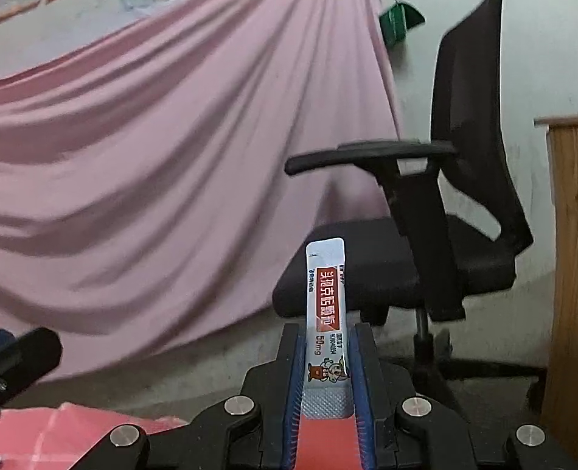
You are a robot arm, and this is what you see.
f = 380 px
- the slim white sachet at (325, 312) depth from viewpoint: 13 cm.
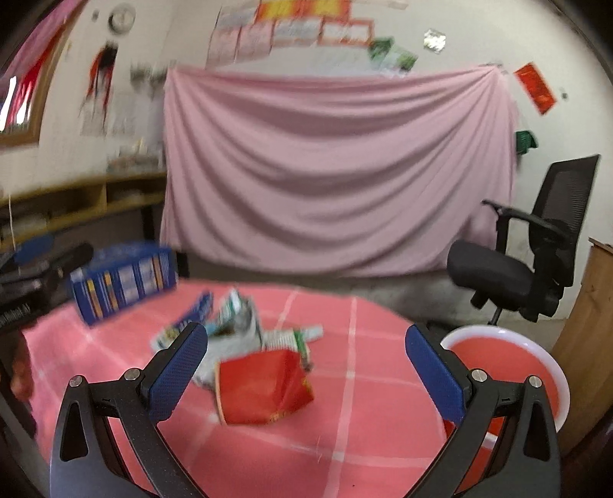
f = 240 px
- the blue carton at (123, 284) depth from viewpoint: 26 cm.
